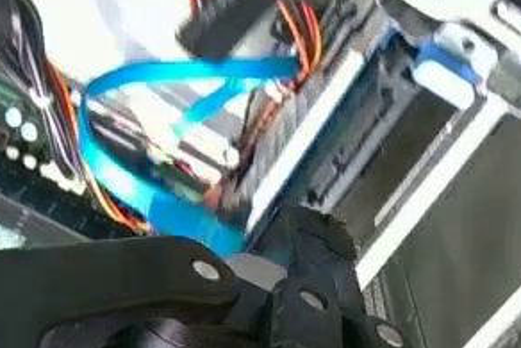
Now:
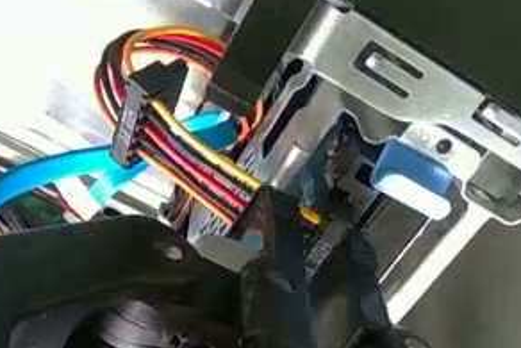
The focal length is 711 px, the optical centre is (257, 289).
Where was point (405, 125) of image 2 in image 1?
[439, 24]
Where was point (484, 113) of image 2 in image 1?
[497, 10]
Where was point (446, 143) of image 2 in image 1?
[470, 43]
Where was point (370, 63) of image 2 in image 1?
out of view
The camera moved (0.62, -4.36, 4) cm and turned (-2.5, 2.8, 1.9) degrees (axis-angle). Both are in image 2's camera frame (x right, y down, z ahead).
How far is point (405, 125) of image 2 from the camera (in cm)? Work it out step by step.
Same point in image 1: (439, 24)
Lens distortion: small
With the camera's turn undone = (439, 24) rotated by (2.5, -2.8, -1.9) degrees = (396, -14)
Parallax in y = -14 - 125 = -139 px
Pixels from centre = -14 - 289 = -303 px
Depth = (focal length * move down - pixels from centre * move ahead) / parallax = (711 * (-4.36) - (-303) * 4) / (-139) = (-3099.96 - (-1212)) / (-139) = -1887.96 / (-139) = 13.6 cm
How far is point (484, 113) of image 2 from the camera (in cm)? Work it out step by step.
Same point in image 1: (497, 10)
Lens distortion: small
With the camera's turn undone = (497, 10) rotated by (2.5, -2.8, -1.9) degrees = (453, -29)
Parallax in y = -29 - 113 = -142 px
Pixels from centre = -29 - 289 = -318 px
Depth = (focal length * move down - pixels from centre * move ahead) / parallax = (711 * (-4.36) - (-318) * 4) / (-142) = (-3099.96 - (-1272)) / (-142) = -1827.96 / (-142) = 12.9 cm
